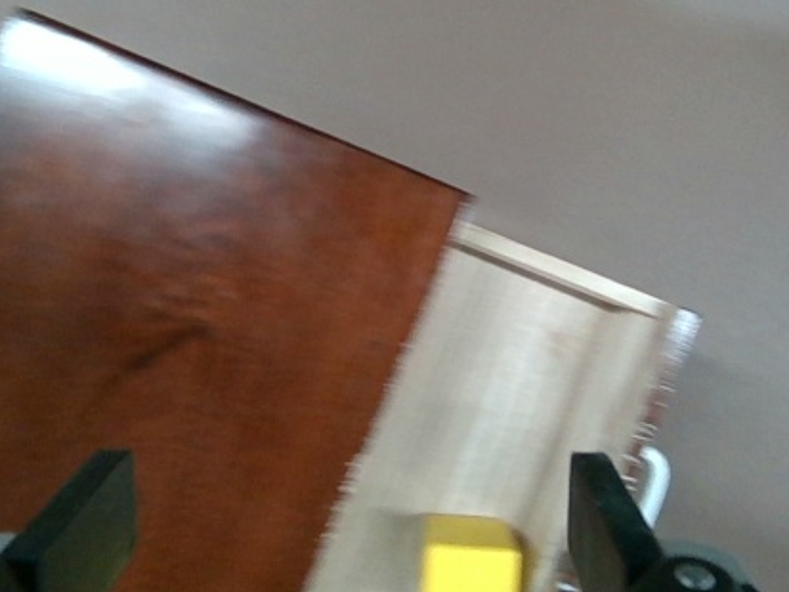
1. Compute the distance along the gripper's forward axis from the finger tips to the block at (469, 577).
about 8.6 inches
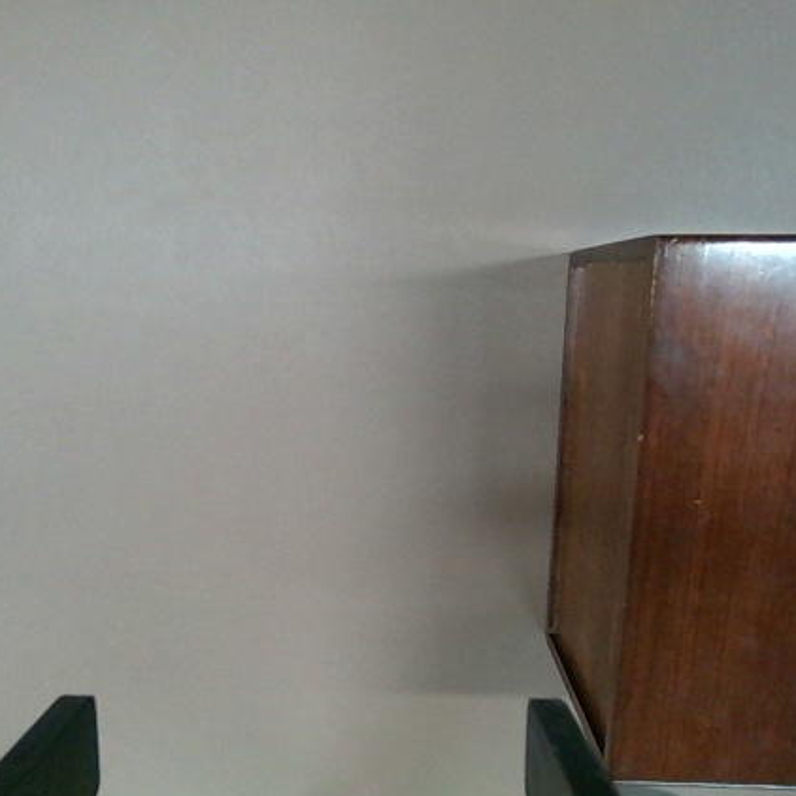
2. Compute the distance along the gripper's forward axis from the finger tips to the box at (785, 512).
about 10.4 inches
